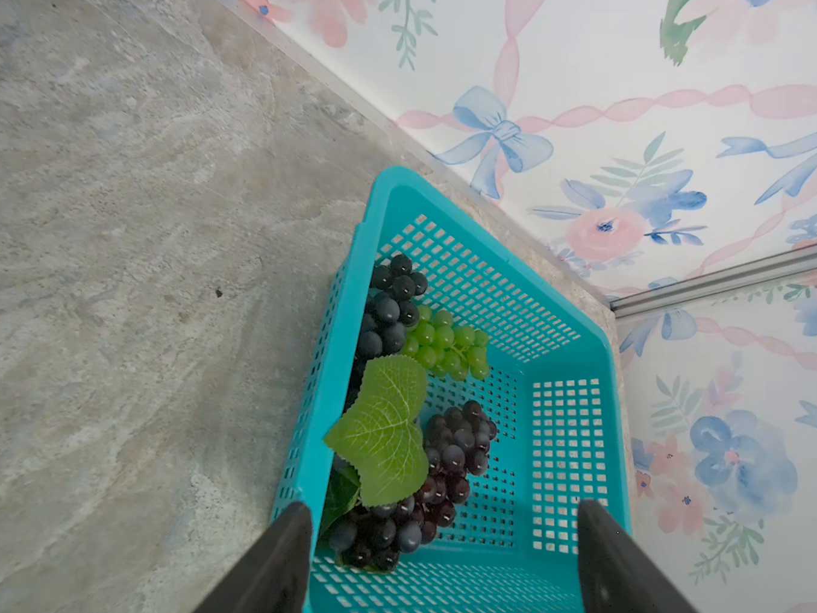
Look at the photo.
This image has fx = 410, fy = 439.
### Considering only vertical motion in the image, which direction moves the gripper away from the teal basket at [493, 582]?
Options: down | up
up

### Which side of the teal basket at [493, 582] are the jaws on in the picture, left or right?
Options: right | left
left

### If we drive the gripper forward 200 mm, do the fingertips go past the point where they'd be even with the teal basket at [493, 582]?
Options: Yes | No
Yes

